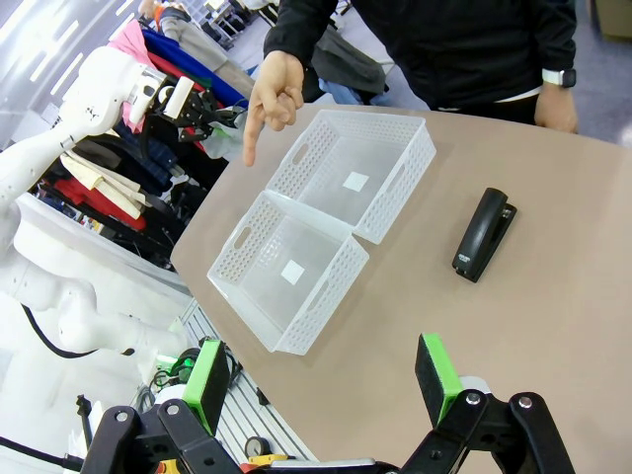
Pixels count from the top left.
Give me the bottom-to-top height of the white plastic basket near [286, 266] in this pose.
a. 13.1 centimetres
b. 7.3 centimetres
b

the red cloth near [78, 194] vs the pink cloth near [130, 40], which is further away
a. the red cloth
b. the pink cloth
a

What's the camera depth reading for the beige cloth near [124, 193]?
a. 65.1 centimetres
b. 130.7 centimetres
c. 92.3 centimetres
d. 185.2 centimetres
d

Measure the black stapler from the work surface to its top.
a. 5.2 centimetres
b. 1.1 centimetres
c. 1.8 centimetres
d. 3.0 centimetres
a

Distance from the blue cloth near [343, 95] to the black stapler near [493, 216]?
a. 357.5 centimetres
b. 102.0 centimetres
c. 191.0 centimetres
c

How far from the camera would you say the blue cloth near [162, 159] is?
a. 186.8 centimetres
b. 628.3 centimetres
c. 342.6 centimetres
a

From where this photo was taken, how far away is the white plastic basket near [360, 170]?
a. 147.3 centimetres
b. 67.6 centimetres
b

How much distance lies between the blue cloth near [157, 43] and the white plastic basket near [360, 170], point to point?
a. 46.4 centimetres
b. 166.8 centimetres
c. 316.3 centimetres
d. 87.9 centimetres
b

